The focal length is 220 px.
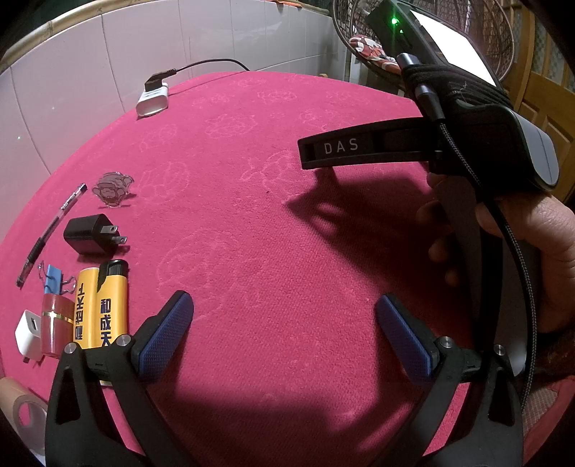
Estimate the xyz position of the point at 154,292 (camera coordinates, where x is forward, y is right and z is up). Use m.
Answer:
(0.114, -0.078, -0.035)

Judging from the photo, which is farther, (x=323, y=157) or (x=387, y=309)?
(x=323, y=157)

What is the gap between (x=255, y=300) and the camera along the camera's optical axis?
0.375 ft

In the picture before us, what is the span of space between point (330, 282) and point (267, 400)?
7.2cm

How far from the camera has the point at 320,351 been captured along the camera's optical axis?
98 mm

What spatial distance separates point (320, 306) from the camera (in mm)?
112

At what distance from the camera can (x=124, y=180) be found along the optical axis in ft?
0.484

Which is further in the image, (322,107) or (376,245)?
(322,107)

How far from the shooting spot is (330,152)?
112 millimetres

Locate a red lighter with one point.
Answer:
(56, 325)

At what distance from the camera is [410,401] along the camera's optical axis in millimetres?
77

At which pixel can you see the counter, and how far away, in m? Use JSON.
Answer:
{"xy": [288, 223], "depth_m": 0.144}

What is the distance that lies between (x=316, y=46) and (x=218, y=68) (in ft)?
2.879

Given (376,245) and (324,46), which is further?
(324,46)

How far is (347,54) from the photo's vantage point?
1.233 meters

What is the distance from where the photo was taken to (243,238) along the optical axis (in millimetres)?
137

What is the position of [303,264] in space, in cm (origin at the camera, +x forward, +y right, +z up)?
(12.7, 1.1, -1.7)

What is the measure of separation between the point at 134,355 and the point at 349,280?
4.39 inches

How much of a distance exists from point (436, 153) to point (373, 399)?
0.117 m
